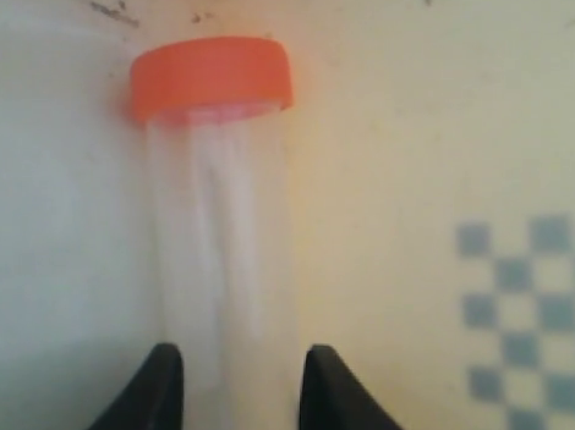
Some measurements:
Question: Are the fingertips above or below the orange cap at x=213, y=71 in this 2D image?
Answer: In the 2D image, the fingertips are below the orange cap at x=213, y=71.

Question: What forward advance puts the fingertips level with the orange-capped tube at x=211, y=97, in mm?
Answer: Still 14 millimeters.

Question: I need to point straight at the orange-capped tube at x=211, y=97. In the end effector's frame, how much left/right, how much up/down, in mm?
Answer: It's 8 millimeters left and 57 millimeters up in the gripper's frame.

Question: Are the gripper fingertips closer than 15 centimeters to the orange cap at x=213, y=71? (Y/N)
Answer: Y

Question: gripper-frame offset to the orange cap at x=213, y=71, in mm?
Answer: The fingertips will meet the orange cap at x=213, y=71 after a gripper-frame move of 7 millimeters left, 61 millimeters up and 15 millimeters forward.

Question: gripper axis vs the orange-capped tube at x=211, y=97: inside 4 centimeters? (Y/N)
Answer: N

